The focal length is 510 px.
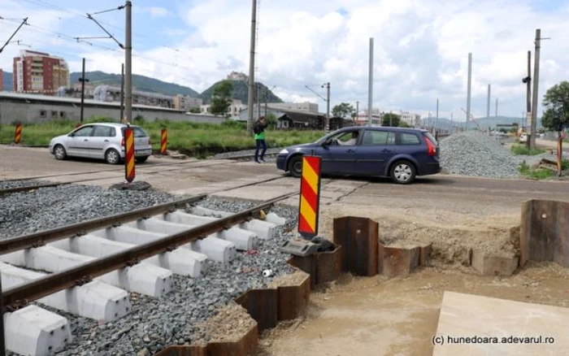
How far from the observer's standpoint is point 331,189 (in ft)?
39.7

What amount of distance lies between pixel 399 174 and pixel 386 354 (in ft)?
32.4

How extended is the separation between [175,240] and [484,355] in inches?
135

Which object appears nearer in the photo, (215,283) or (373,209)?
(215,283)

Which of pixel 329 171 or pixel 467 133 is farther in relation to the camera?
pixel 467 133

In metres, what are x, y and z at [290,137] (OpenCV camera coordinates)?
(0.60, -3.95, 49.88)

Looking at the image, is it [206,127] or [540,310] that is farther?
[206,127]

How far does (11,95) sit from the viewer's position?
5803 centimetres

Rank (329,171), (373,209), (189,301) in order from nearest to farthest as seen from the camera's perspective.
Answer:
(189,301) → (373,209) → (329,171)

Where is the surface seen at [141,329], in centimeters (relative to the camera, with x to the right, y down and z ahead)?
(-107, 114, 381)

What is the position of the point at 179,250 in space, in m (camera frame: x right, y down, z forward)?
(-1.16, 0.80, 5.58)

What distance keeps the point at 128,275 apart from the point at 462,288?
388 cm

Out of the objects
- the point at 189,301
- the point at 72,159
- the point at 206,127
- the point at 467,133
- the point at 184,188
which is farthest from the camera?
the point at 206,127

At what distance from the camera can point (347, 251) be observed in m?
6.73

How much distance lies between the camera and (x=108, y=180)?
42.3 ft

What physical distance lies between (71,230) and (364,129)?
31.9 feet

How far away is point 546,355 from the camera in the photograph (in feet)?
12.6

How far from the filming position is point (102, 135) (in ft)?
61.8

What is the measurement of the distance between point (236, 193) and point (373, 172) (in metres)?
4.78

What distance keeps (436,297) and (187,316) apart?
3.07 m

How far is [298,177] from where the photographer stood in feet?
48.2

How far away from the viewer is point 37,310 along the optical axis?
3.71 m

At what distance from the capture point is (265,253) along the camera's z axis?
6188 millimetres
